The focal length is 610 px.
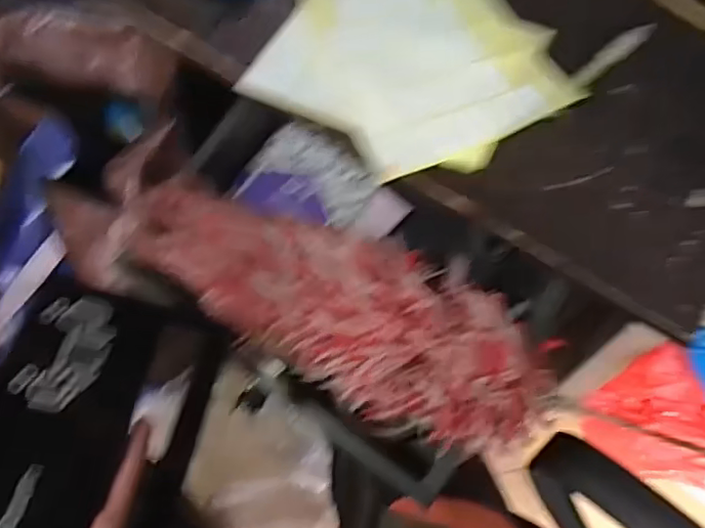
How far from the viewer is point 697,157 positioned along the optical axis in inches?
18.37

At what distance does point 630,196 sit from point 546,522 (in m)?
0.318

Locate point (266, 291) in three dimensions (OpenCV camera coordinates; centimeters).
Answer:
(-6.6, 2.1, 46.3)

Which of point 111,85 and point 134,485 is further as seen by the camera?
point 111,85

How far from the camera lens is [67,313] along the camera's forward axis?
0.383m

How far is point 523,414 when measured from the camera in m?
0.431

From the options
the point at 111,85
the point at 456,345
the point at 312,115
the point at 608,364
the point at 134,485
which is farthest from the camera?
the point at 111,85

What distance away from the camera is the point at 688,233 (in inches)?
17.16

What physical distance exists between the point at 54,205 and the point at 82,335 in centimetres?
59.4

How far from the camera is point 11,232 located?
1.019 meters

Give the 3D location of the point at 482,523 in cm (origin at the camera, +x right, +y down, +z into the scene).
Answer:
(11.4, 22.9, 54.4)

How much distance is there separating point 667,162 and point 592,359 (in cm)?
44.1

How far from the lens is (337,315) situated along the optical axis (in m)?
0.423

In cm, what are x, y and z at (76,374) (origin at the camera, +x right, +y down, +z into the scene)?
(-17.2, 6.9, 36.7)

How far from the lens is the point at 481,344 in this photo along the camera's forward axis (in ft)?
1.315

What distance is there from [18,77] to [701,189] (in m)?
0.896

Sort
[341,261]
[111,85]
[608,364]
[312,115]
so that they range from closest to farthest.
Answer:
[341,261]
[312,115]
[608,364]
[111,85]

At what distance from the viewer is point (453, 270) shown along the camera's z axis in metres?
0.478

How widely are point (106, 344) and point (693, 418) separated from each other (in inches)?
32.53

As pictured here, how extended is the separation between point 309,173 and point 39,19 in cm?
58.0

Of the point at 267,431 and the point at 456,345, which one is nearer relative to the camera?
the point at 456,345

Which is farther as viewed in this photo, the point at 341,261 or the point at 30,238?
the point at 30,238

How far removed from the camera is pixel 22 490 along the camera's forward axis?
331 millimetres
